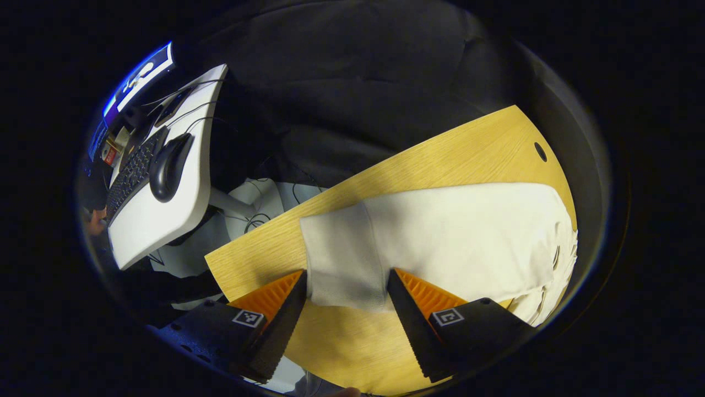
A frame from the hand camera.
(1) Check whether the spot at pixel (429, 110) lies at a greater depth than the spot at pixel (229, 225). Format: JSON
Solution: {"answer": false}
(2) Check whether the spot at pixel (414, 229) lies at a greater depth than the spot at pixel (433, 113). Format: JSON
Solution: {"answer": false}
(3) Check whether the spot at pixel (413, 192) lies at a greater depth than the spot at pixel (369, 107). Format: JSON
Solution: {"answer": false}
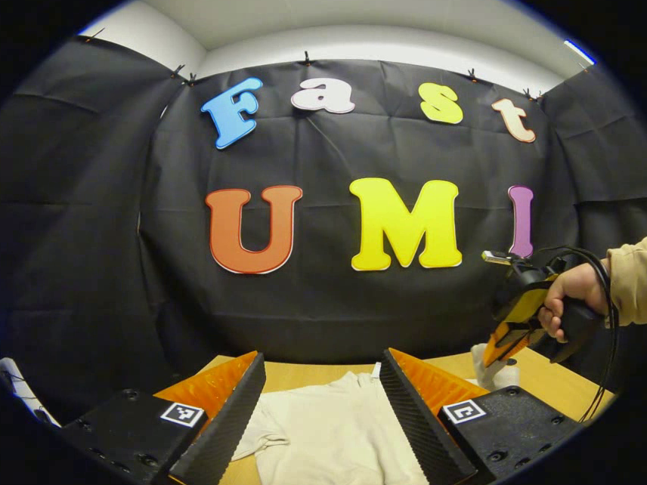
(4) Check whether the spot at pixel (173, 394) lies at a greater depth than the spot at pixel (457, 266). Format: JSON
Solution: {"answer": false}
